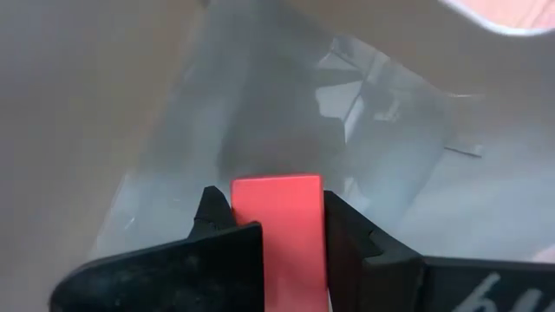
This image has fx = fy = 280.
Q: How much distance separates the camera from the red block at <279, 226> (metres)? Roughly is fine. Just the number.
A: 0.09
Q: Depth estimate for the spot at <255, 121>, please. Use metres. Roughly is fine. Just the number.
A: 0.12
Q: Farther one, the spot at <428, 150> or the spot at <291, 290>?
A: spot at <428, 150>
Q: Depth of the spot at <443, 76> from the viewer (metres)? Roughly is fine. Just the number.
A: 0.12
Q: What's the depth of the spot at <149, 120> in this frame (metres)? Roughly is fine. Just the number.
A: 0.12
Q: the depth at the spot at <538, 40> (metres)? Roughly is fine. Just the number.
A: 0.11
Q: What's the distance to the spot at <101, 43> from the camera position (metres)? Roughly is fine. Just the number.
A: 0.11
